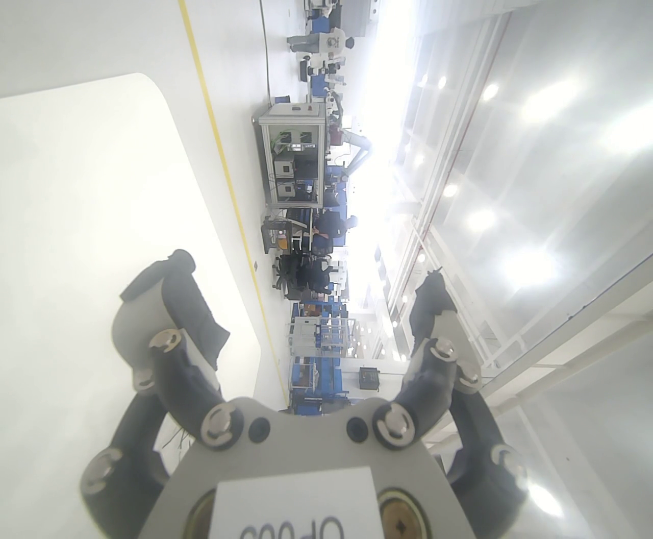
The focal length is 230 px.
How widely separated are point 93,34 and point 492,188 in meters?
5.987

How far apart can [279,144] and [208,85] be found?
136.2cm

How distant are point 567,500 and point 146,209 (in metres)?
5.601

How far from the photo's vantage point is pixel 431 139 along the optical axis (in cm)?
598.5

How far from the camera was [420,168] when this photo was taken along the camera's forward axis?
6.441m

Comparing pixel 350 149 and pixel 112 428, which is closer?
pixel 112 428

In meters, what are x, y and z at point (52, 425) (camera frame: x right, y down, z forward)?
(-0.265, 0.160, 0.230)

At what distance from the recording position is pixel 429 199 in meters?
6.182

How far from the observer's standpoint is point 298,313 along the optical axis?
245.26 inches

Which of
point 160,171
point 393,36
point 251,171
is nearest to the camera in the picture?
point 160,171

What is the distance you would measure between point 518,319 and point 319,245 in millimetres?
3807

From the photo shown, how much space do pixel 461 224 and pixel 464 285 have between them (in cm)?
144.1

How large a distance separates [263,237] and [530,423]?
5439 millimetres

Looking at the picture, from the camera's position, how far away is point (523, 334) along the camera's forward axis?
13.122 feet

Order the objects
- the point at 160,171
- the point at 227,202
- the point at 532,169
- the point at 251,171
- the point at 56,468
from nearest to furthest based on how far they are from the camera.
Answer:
the point at 56,468, the point at 160,171, the point at 227,202, the point at 251,171, the point at 532,169

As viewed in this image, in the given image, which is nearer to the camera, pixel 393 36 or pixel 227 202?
pixel 227 202

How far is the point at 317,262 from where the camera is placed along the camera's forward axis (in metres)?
4.227

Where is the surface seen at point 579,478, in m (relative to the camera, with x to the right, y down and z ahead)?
(3.579, 2.836, 3.059)

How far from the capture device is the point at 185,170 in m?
0.454

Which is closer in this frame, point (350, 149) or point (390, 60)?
point (350, 149)

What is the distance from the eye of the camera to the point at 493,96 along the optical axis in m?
4.600

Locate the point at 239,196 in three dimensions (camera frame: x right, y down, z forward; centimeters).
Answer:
(-84.2, -80.0, 254.8)

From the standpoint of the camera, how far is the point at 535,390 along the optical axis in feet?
12.752
